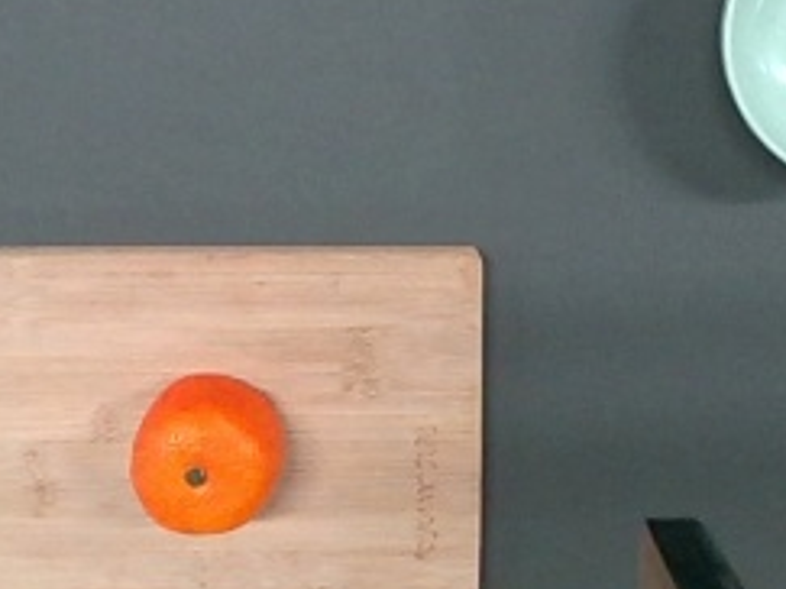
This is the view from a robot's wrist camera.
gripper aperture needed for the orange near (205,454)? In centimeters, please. The orange near (205,454): about 6.9 cm.
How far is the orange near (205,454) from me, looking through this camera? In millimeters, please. About 546 mm from the camera.
